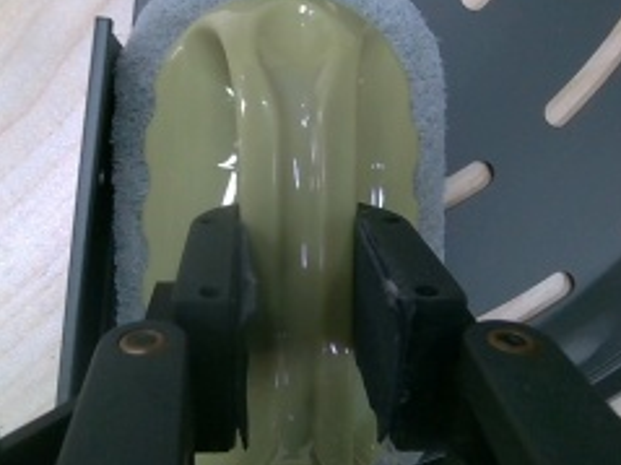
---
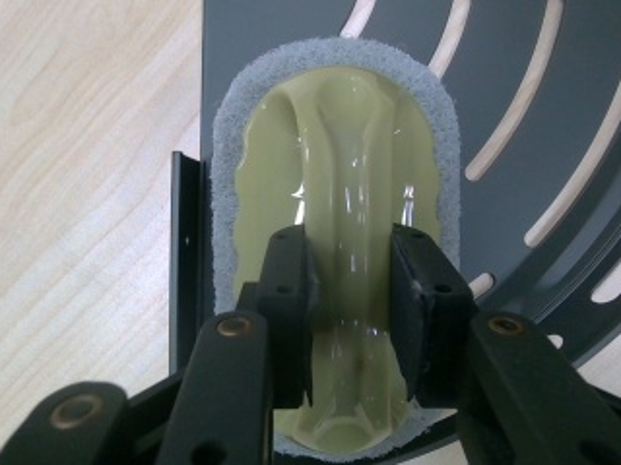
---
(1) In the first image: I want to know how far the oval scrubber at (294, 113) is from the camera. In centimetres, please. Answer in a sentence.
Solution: The image puts the oval scrubber at (294, 113) at a depth of 9.3 cm.
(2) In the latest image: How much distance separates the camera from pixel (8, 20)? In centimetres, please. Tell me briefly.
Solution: The z-distance from the camera to pixel (8, 20) is 17.8 cm.
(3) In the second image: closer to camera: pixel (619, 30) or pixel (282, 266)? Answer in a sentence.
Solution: Between pixel (619, 30) and pixel (282, 266), the one more in the foreground is pixel (282, 266).
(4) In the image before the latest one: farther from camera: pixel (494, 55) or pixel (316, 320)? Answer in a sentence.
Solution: Out of pixel (494, 55) and pixel (316, 320), the one further from the camera is pixel (494, 55).
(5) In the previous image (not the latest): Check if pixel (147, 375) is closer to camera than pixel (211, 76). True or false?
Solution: True
